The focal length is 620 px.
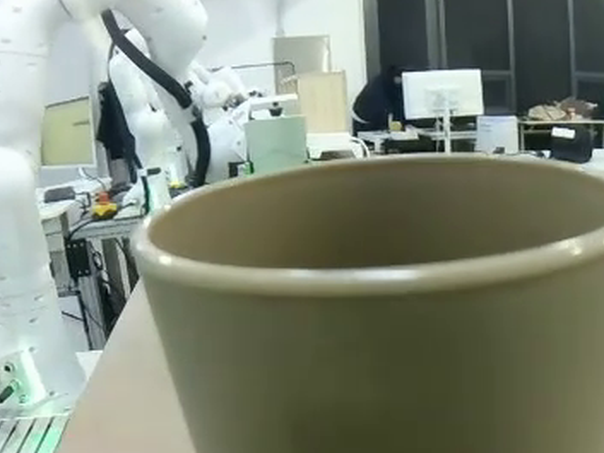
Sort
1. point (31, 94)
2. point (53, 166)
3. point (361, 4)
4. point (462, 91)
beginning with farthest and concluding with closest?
point (361, 4) → point (462, 91) → point (53, 166) → point (31, 94)

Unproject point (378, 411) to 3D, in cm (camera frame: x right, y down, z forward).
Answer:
(0.8, 1.9, 6.2)

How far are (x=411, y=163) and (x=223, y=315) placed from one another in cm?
6.6

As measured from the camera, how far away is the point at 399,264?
0.123 meters

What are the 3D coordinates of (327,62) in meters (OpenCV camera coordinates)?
(0.203, -1.427, 5.219)

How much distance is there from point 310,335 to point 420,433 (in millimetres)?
16

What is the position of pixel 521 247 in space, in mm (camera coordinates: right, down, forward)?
(40, 3, 109)

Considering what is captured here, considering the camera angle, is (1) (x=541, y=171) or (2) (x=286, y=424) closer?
(2) (x=286, y=424)

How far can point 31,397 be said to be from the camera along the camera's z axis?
0.870 m

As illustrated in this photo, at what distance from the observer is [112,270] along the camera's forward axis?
2746 mm

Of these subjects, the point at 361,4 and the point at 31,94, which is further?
the point at 361,4

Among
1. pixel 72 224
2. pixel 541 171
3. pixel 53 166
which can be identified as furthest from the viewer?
pixel 53 166

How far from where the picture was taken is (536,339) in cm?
6.0

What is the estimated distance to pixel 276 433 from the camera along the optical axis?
0.067 meters

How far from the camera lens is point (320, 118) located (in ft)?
8.168

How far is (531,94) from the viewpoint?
5.783 meters

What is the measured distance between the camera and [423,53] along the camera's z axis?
5671 millimetres

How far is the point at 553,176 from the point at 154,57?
3.275ft

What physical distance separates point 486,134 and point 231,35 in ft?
8.015

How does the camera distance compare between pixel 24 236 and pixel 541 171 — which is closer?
pixel 541 171

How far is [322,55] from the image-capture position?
5.150 meters

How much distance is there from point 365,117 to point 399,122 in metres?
0.303

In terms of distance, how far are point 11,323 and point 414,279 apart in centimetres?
95.6
